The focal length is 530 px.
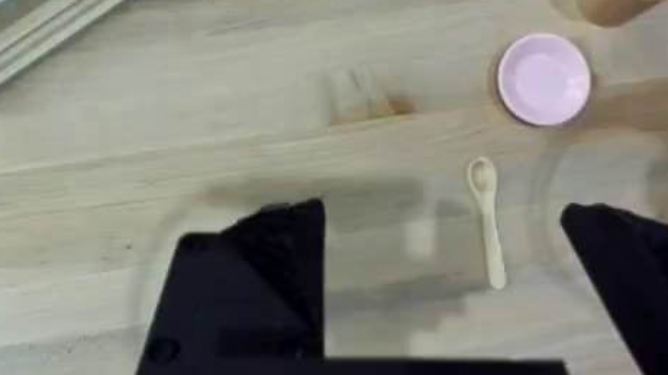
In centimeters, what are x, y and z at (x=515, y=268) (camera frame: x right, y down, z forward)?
(15.2, 6.8, 44.8)

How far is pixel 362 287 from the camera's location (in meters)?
0.439

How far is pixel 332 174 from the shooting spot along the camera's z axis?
1.454 feet

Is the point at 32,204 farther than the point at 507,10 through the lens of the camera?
No

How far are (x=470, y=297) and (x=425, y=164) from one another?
117 mm

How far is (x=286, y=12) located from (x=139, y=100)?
145mm

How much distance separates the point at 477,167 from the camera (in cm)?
45.1

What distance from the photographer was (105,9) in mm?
431

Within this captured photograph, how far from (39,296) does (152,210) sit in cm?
11.2

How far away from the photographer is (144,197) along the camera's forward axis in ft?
1.420

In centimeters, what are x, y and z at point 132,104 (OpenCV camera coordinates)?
(-16.8, -6.9, 43.7)

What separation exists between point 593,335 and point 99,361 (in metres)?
0.407

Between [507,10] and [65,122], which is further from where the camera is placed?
[507,10]

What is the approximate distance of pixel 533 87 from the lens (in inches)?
17.75

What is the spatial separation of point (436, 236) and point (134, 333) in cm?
26.0

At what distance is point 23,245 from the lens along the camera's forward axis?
1.394ft

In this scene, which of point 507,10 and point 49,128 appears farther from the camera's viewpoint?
point 507,10

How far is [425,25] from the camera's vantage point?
1.496 ft

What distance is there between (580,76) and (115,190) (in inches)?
15.87

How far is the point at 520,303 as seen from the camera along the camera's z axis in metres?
0.446

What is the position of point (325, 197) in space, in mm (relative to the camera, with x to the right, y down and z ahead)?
(-7, 8, 441)
